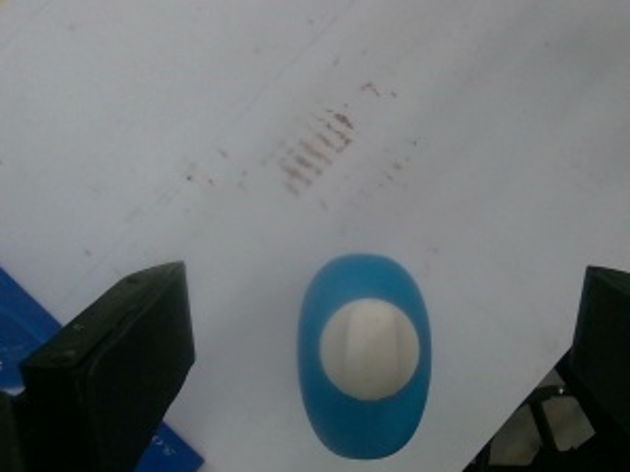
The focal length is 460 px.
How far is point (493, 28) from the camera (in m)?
0.36
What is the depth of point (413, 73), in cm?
35.5
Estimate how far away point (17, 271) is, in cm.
34.2
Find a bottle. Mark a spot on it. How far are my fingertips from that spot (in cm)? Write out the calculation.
Where the fingertips would meet: at (373, 285), depth ≈ 11.4 cm
Bottle: at (364, 369), depth ≈ 14.3 cm
Ahead = object depth − fingertip depth = 14.3 − 11.4 = 2.9 cm
Right of the fingertips ≈ 0.0 cm
Down from the fingertips ≈ 2.8 cm
Total distance = √(ahead² + right² + down²) = √(2.9² + 0.0² + 2.8²) = 4.0 cm
